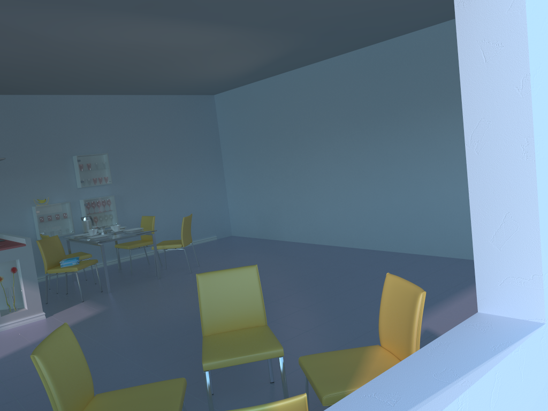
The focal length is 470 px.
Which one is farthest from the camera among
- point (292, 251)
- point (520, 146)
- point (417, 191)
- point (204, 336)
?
point (292, 251)

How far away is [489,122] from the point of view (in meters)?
1.40

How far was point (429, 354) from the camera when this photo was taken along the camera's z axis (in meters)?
1.27

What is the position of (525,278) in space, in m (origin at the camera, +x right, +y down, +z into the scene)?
(0.74, 0.21, 1.40)

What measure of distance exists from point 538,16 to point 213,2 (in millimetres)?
2753

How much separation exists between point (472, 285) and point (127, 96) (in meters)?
5.57

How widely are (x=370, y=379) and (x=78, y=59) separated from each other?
433cm

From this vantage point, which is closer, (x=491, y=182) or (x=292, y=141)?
(x=491, y=182)

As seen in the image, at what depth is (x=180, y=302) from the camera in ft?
15.1

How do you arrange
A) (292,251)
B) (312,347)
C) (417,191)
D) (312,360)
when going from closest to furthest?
(312,360) → (312,347) → (417,191) → (292,251)

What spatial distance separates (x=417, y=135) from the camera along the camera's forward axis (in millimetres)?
5290

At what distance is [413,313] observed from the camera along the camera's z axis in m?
1.86

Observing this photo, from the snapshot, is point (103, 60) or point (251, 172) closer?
point (103, 60)

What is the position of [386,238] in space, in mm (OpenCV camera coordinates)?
(1372, 407, 5778)

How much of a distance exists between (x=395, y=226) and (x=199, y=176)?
3713mm

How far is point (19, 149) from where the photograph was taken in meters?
6.26

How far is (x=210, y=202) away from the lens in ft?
27.0

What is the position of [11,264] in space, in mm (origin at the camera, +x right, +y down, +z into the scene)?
(-2620, 590, 4737)

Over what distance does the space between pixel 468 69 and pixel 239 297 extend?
1.69 m

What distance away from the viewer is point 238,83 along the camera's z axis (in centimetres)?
735

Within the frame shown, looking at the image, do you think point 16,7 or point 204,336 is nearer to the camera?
point 204,336

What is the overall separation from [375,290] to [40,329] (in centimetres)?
303

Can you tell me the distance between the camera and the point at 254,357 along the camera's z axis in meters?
2.23
